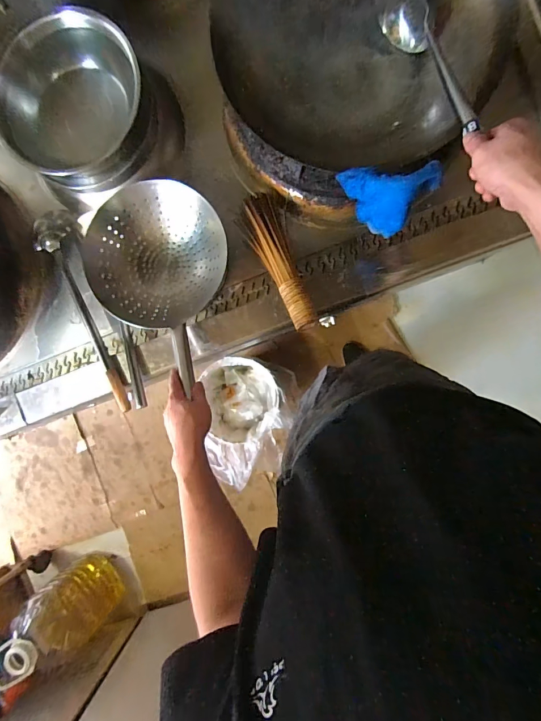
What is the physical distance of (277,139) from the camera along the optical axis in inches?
25.31

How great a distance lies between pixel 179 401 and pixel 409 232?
59.3 centimetres

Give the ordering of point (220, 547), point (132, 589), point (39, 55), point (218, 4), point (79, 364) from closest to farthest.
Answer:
point (220, 547), point (218, 4), point (39, 55), point (79, 364), point (132, 589)

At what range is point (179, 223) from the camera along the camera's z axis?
2.638ft

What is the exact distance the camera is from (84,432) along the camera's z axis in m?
1.742

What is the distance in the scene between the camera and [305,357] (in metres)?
1.740

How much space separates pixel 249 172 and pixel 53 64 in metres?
0.409

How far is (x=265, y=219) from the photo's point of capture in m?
0.755

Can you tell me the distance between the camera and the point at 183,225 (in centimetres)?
80.8

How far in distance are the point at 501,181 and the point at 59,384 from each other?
92.7 cm

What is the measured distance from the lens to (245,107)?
62.7 cm

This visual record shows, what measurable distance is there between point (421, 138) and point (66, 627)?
1870 mm

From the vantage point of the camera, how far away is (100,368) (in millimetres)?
899

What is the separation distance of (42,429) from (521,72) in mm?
2107

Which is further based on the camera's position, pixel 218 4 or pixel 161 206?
pixel 161 206

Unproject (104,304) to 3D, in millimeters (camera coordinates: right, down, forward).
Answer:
(-356, -119, 786)

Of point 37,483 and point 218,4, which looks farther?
point 37,483

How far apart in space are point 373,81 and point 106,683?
70.29 inches

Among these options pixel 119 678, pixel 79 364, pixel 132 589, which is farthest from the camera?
pixel 132 589

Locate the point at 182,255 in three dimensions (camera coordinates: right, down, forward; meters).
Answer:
(-0.195, -0.231, 0.815)

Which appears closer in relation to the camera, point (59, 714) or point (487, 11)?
point (487, 11)

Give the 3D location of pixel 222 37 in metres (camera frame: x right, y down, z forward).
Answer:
(-0.076, -0.511, 0.589)

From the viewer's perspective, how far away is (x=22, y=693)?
3.837 ft
